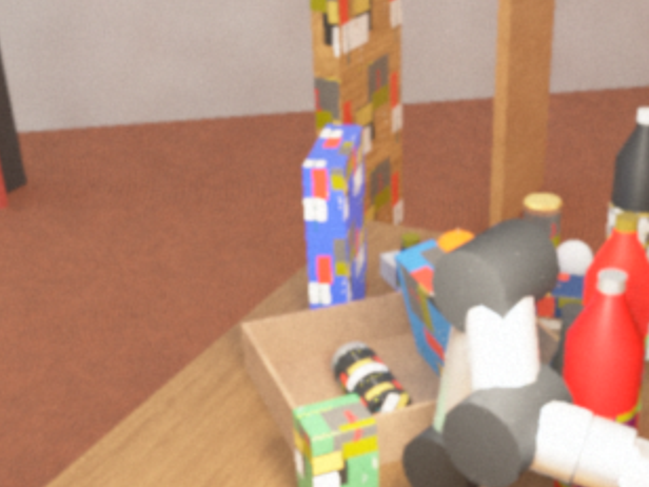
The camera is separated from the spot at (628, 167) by 1.59 m.
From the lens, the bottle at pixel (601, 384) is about 1.09 m away.
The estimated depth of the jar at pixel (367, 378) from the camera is 1.36 m.
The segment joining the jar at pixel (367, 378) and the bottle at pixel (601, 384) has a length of 0.37 m.
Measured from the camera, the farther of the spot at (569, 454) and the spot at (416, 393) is the spot at (416, 393).
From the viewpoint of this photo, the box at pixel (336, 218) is 1.50 m away.
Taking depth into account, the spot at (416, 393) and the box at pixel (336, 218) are 0.28 m apart.
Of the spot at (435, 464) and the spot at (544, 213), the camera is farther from the spot at (544, 213).
